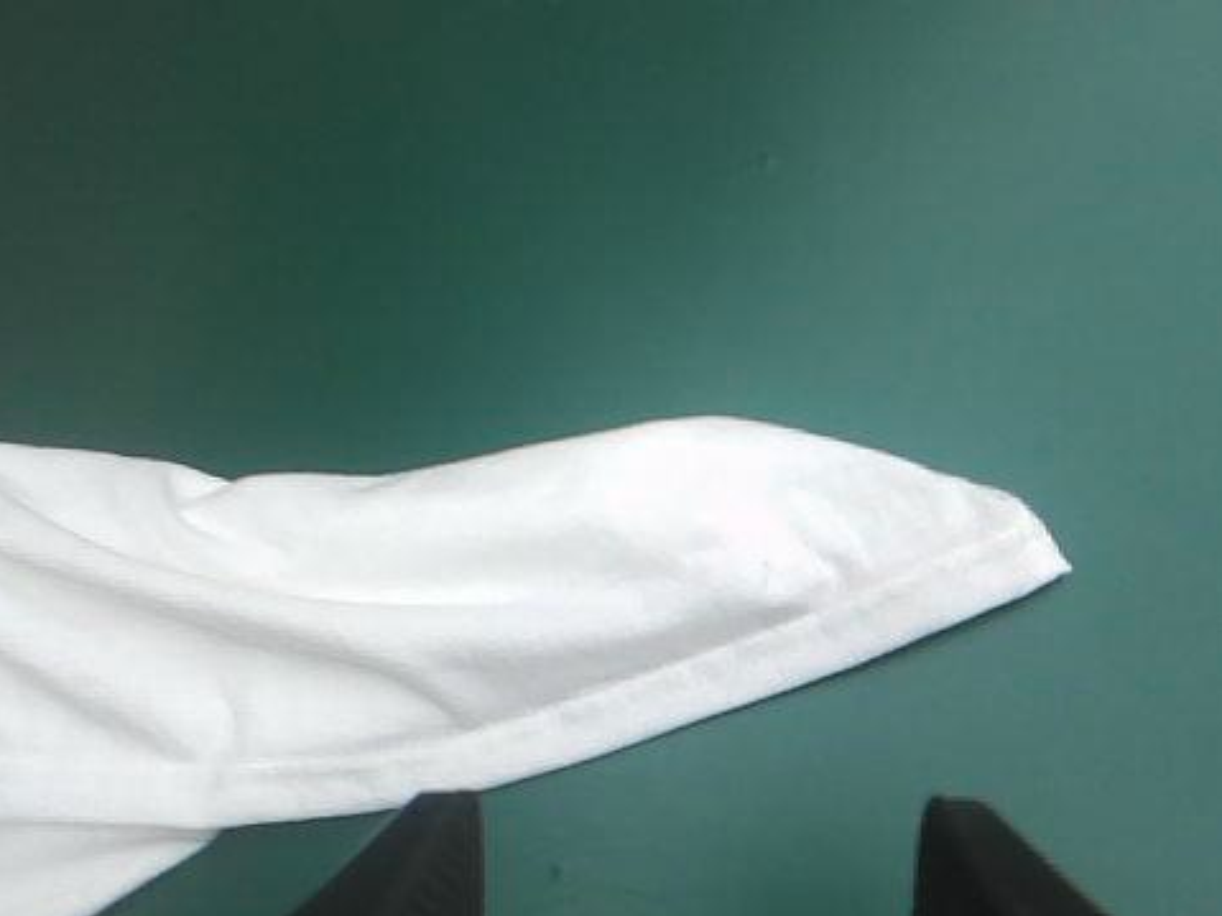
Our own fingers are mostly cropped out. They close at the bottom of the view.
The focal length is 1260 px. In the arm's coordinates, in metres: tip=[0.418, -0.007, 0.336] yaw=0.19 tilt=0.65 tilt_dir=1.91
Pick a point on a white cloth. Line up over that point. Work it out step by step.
White cloth: at (133, 657)
Spot straight below the gripper: (781, 908)
Offset right in the image ≈ -0.201 m
Offset up in the image ≈ 0.073 m
Image right, in the arm's axes = (cos(yaw), sin(yaw)) = (cos(0.19), sin(0.19)) = (0.982, 0.189)
Image up, in the arm's axes = (-sin(yaw), cos(yaw)) = (-0.189, 0.982)
Move = offset right · image right + offset up · image up = -0.201 · (0.982, 0.189) + 0.073 · (-0.189, 0.982) = (-0.211, 0.034) m
Target = tip + move = (0.418, -0.007) + (-0.211, 0.034) = (0.207, 0.027) m
Length of the move = √((-0.211)² + 0.034²) = 0.214 m
Lined up already (within 0.02 m)? 0.214 ≥ 0.02, so no
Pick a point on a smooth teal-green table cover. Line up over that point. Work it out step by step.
Smooth teal-green table cover: at (1149, 266)
Spot straight below the gripper: (781, 908)
Offset right in the image ≈ 0.118 m
Offset up in the image ≈ 0.200 m
Image right, in the arm's axes = (cos(yaw), sin(yaw)) = (cos(0.19), sin(0.19)) = (0.982, 0.189)
Image up, in the arm's axes = (-sin(yaw), cos(yaw)) = (-0.189, 0.982)
Move = offset right · image right + offset up · image up = 0.118 · (0.982, 0.189) + 0.200 · (-0.189, 0.982) = (0.078, 0.219) m
Target = tip + move = (0.418, -0.007) + (0.078, 0.219) = (0.496, 0.212) m
Length of the move = √(0.078² + 0.219²) = 0.232 m
Lined up already (within 0.02 m)? 0.232 ≥ 0.02, so no
